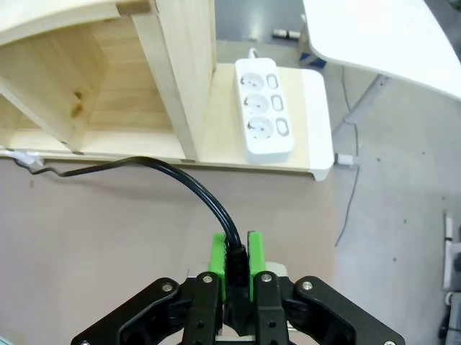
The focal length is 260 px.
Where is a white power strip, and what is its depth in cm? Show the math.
Pixel: (266, 126)
Endpoints: (240, 113), (286, 107)
Apparent size = sqrt((286 - 240)^2 + (113 - 107)^2) = 46 px
True size ≈ 7.1 cm
Distance = focal length * true size / apparent size = 260 * 7.1 / 46 = 40.1 cm
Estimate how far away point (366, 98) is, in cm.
81.4
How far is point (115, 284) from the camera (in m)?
0.38
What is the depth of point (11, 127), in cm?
37.2
